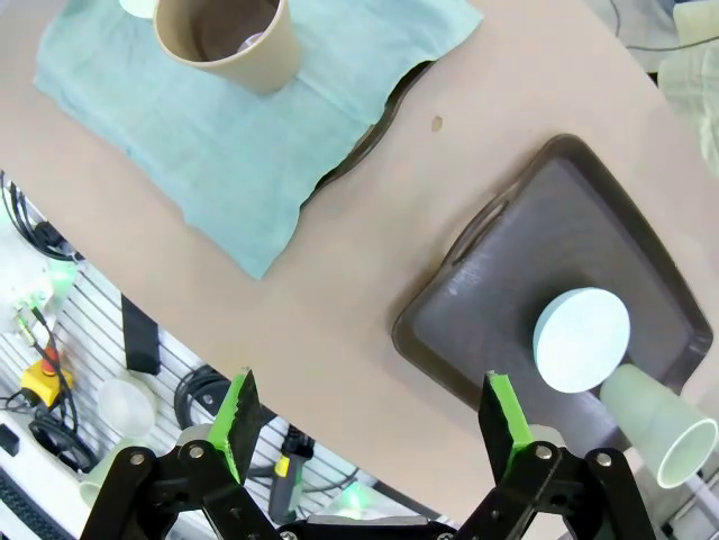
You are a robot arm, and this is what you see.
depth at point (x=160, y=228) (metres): 0.396
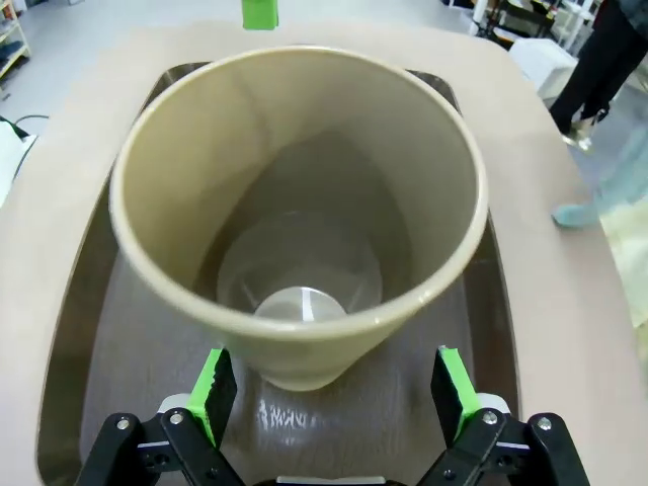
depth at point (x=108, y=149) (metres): 0.293
